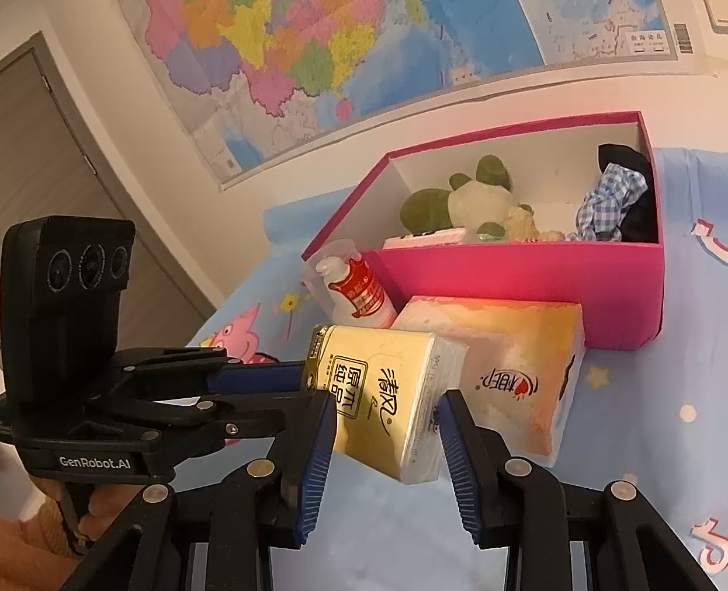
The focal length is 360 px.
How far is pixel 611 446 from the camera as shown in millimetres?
151

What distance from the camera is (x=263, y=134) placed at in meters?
0.574

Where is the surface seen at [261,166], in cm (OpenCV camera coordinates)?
(-20.1, -25.0, 65.1)

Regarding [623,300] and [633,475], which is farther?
[623,300]

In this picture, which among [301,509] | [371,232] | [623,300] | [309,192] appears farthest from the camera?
[309,192]

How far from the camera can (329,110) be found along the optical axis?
1.484ft

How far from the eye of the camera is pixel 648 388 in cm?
16.0

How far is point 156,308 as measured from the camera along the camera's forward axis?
1.329m

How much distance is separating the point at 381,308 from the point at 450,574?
17.3 cm

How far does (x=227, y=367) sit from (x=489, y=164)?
0.277m

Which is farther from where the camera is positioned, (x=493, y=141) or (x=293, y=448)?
(x=493, y=141)

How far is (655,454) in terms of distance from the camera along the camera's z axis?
0.131m

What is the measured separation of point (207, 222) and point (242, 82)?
62.3 centimetres

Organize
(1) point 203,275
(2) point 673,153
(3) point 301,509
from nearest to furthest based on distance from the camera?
1. (3) point 301,509
2. (2) point 673,153
3. (1) point 203,275

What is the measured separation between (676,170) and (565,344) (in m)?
0.222

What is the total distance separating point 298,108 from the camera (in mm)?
482

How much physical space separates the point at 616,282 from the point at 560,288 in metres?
0.034

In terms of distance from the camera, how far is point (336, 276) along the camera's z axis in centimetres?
22.4

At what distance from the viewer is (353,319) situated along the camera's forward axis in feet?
0.782

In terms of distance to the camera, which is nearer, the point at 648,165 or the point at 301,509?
the point at 301,509

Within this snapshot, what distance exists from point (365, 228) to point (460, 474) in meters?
0.311

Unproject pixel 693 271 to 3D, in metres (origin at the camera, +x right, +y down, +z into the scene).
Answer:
(0.249, -0.021, 0.189)

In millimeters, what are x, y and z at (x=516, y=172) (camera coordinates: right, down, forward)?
(148, -122, 318)
